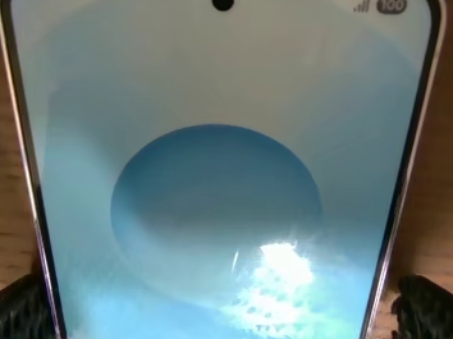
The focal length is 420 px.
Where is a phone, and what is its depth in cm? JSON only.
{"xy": [220, 76], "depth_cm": 7.1}
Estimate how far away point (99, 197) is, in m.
0.079
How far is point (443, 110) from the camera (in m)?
0.081
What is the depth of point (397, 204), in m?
0.082
